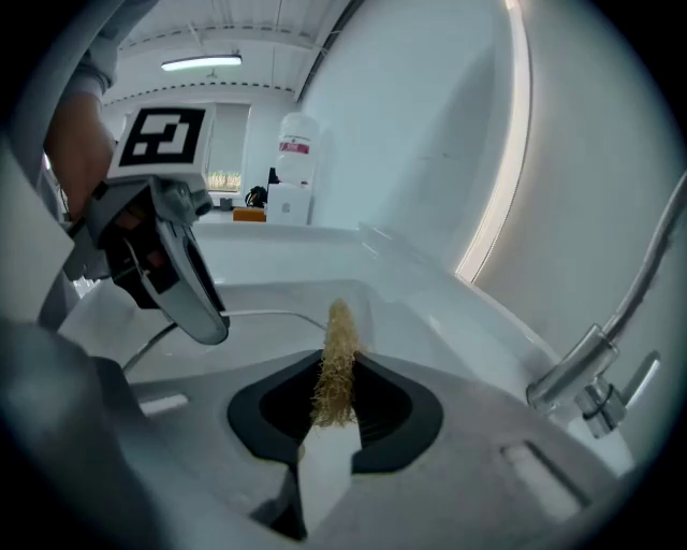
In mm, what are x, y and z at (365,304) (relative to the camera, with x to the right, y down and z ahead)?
(39, 55, 265)

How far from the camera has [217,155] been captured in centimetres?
228.0

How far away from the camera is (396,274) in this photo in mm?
313

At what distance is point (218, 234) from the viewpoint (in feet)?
0.92

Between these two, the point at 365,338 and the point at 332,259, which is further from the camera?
the point at 332,259

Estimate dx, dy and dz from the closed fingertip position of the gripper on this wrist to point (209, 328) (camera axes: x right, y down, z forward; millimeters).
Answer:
(-90, -11, -10)

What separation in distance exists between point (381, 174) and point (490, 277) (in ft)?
1.28

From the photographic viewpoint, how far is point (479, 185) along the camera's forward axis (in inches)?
8.54

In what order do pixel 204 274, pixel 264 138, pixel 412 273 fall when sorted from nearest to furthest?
pixel 204 274, pixel 412 273, pixel 264 138

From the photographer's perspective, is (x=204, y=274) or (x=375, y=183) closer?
(x=204, y=274)

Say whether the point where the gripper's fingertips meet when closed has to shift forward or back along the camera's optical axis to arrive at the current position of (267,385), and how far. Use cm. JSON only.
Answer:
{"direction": "back", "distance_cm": 4.9}

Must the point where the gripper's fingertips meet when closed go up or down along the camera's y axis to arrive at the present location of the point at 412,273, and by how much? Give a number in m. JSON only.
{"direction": "up", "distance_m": 0.049}

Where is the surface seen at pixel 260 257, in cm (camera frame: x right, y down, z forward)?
(-14.5, -2.5, 26.9)

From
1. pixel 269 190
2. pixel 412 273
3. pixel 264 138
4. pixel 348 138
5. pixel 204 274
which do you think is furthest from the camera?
pixel 264 138

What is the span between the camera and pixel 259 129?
7.325 ft

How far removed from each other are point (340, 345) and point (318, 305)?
157 millimetres

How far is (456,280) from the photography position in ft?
0.77

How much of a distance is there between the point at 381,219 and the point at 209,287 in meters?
0.41

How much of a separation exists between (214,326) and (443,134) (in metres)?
0.46

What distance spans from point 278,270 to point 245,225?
0.15 meters

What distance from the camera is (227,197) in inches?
109.47

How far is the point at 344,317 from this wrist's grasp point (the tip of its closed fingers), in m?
0.02

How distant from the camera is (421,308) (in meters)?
0.21

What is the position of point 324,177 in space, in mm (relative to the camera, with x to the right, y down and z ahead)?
(-100, -533, 846)

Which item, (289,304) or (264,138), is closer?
(289,304)

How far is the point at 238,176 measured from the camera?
2.67 m

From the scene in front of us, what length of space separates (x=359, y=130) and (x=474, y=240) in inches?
23.35
